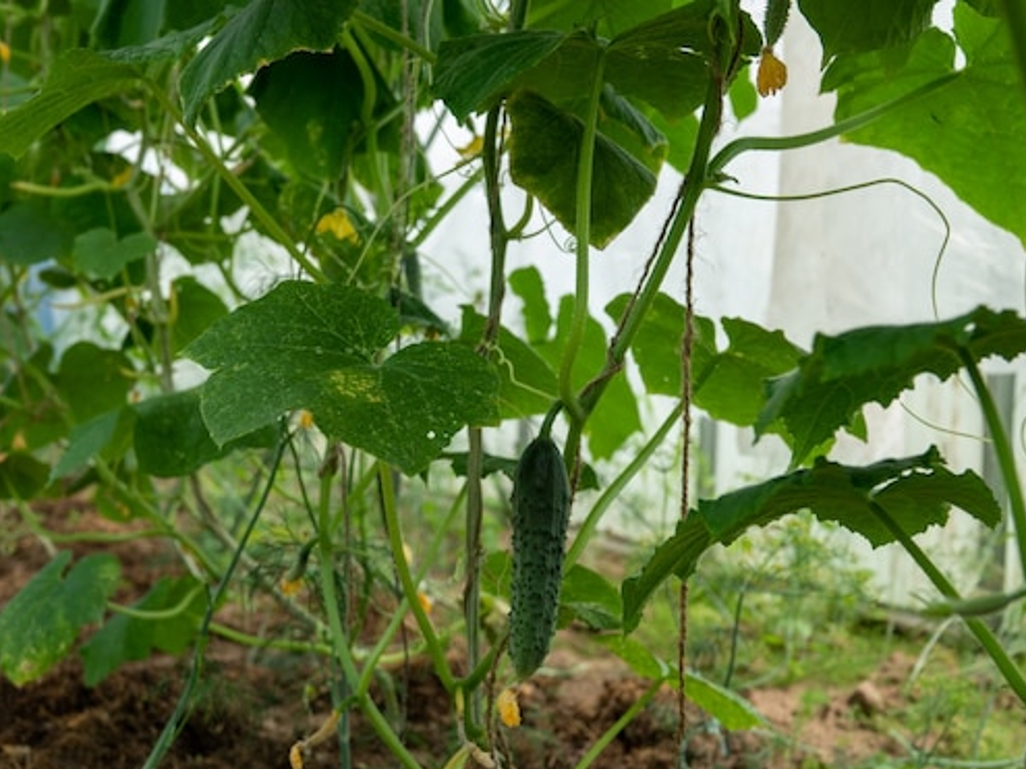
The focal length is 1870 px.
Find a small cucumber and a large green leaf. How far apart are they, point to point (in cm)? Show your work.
Small cucumber: pixel (537, 552), depth ≈ 90.2 cm
Large green leaf: pixel (821, 498), depth ≈ 87.6 cm
Gap in the image plane ≈ 13.4 cm
Depth gap = 90.2 − 87.6 = 2.6 cm
Straight-line distance = √(gap in the image plane² + depth gap²) = √(13.4² + 2.6²) = 13.6 cm
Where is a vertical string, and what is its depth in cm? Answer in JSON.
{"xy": [687, 486], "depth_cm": 91.4}
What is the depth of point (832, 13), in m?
0.910
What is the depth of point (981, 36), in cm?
103.5
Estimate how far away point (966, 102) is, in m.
1.052
